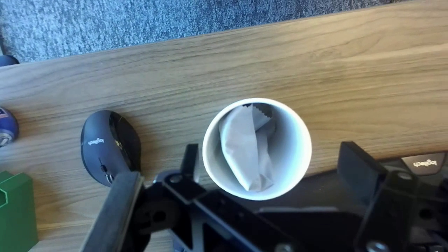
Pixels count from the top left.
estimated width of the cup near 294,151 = 88 millimeters
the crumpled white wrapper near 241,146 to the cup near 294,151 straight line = 50 millimeters
